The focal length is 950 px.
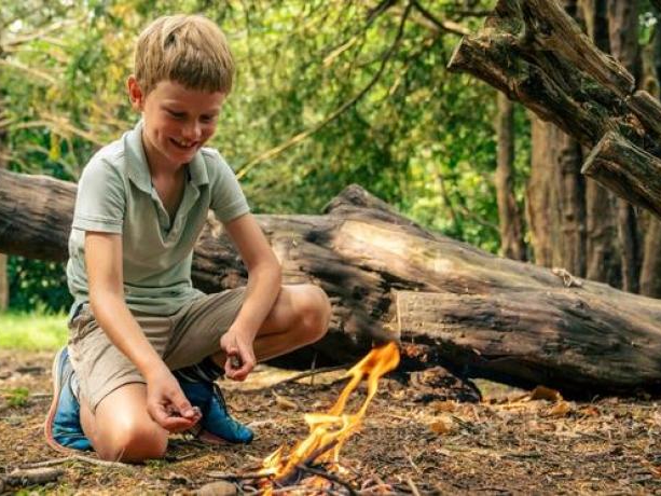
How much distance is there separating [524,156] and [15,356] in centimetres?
778

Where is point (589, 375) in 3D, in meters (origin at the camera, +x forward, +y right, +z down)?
(4.42, 1.21, 0.60)

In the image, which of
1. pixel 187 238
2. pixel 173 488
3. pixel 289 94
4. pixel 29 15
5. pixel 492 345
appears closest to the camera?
pixel 173 488

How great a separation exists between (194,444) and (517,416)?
4.83ft

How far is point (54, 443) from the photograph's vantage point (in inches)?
135

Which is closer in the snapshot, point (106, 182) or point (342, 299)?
point (106, 182)

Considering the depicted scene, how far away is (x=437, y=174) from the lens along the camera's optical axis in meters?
13.2

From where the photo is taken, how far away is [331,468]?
2.79m

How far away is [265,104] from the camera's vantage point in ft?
27.7

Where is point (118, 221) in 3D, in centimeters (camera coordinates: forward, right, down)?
(322, -73, -9)

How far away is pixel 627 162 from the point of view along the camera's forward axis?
2.99 meters

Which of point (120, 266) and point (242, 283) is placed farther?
point (242, 283)

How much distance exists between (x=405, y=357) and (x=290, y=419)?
0.89m

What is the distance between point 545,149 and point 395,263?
272 cm

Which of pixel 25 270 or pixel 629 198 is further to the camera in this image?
pixel 25 270

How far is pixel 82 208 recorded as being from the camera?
127 inches

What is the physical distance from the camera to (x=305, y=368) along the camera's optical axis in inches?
200

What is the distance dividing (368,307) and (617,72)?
198cm

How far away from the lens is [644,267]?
6.04m

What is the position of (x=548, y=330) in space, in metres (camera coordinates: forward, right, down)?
(4.40, 1.01, 0.38)

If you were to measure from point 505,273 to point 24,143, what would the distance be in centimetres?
1193

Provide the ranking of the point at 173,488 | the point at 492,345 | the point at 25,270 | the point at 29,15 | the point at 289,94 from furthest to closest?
the point at 25,270 > the point at 29,15 > the point at 289,94 > the point at 492,345 > the point at 173,488

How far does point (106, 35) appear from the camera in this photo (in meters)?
7.79
